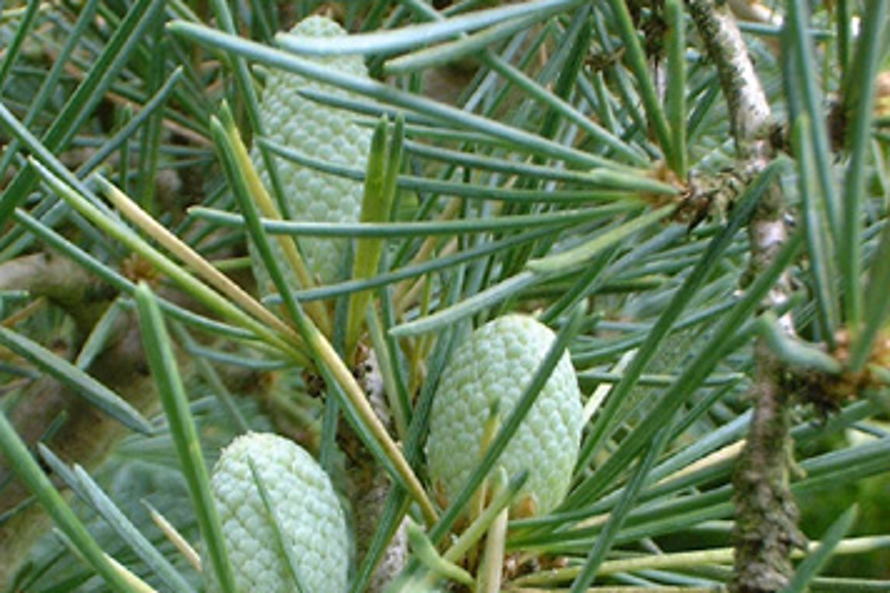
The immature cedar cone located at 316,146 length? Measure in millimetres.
29
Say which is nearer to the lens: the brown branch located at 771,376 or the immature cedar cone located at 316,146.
brown branch
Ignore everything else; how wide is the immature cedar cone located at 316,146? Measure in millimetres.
12
